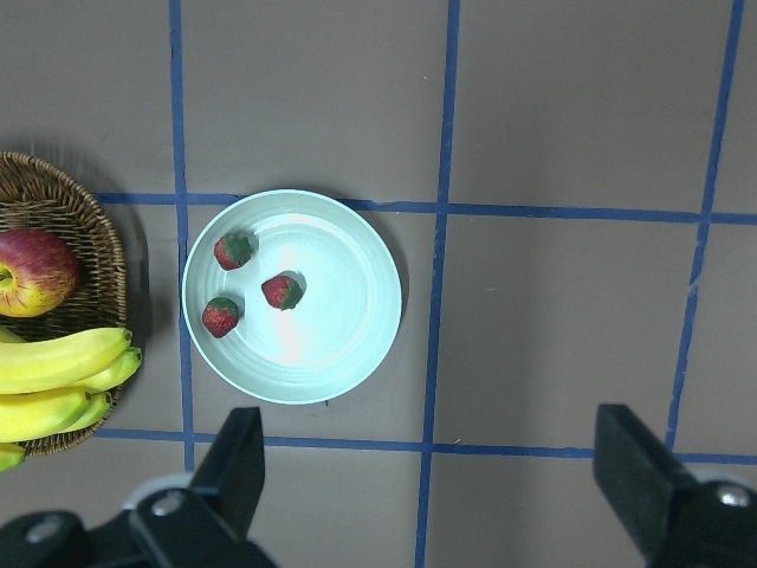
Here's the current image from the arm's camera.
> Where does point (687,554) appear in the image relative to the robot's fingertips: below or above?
below
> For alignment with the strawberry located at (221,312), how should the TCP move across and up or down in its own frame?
16.5 centimeters left, 5.6 centimeters down
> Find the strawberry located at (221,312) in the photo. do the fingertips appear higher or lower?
lower
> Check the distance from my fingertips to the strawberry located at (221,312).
36.4 centimeters
